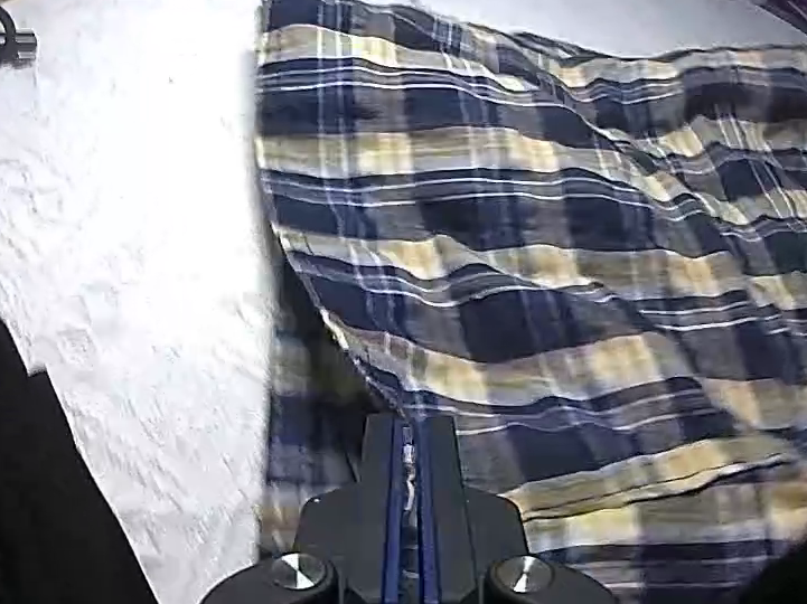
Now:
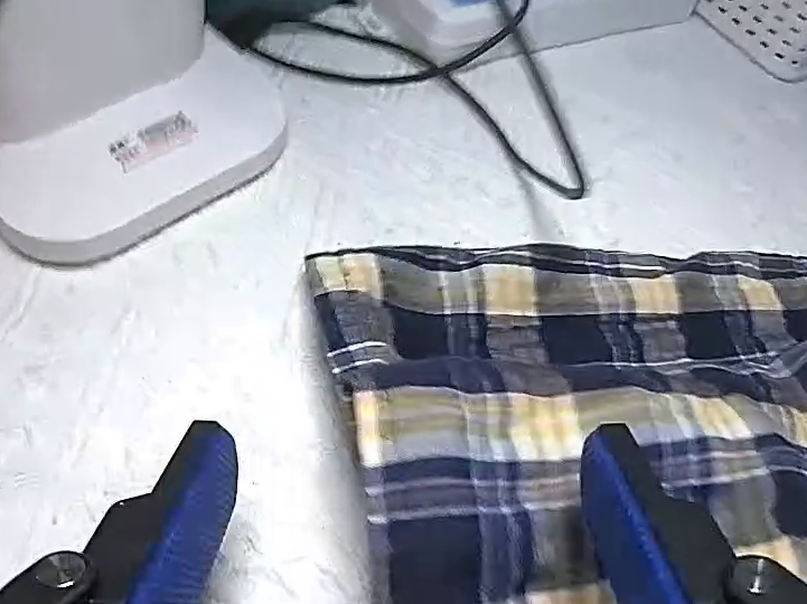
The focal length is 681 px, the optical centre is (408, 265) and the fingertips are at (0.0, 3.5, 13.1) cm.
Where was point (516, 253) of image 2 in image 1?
[389, 3]
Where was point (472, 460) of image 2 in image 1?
[320, 58]
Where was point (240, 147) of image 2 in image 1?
out of view
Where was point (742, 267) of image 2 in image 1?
[560, 49]
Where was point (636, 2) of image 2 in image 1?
out of view
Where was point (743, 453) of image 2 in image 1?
[516, 95]
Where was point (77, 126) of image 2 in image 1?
out of view
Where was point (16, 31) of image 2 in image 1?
out of view
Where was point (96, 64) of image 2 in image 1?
out of view
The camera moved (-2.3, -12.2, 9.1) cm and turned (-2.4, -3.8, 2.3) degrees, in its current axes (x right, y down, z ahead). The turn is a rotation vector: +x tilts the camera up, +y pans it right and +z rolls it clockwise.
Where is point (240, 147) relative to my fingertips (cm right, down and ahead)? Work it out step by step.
In image 1: out of view, so can't triangulate
Estimated depth ≈ 19.3 cm
Right of the camera ≈ -4.9 cm
Down from the camera ≈ -3.5 cm
Offset = (right, down, depth) − fingertips = (-4.9, -3.5, 19.3) − (0.0, 3.5, 13.1) = (-4.9, -7.0, 6.2) cm
Between the fingers? no
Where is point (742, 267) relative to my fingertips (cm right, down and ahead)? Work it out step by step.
In image 1: (560, 49)
Lens distortion: too large to triangulate
Estimated depth ≈ 19.6 cm
Right of the camera ≈ 10.5 cm
Down from the camera ≈ 0.1 cm
Offset = (right, down, depth) − fingertips = (10.5, 0.1, 19.6) − (0.0, 3.5, 13.1) = (10.5, -3.4, 6.5) cm
Between the fingers? no
